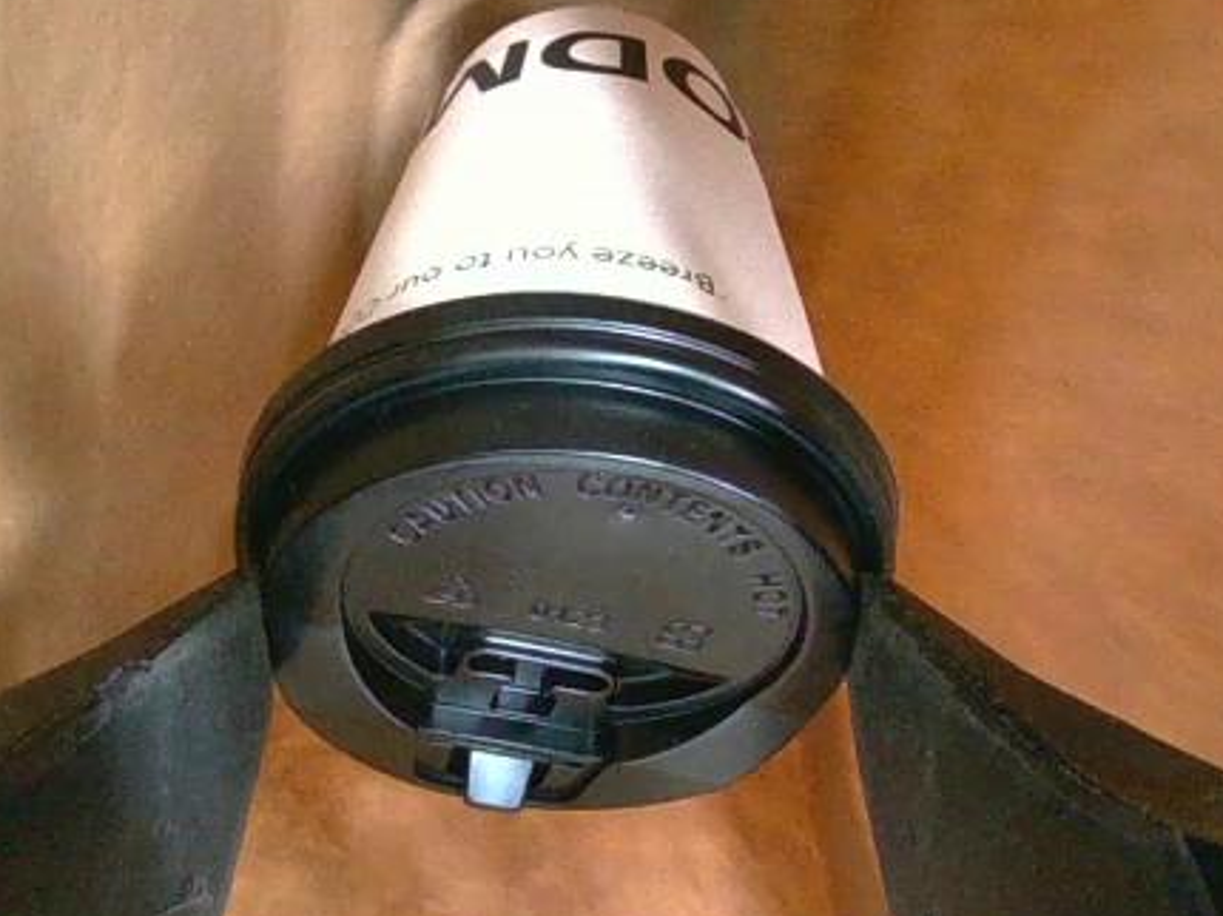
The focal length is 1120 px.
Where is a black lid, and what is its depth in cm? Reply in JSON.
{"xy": [561, 533], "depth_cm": 12.7}
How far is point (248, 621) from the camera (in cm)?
13.3
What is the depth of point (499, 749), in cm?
14.9
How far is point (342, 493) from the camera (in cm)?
12.4
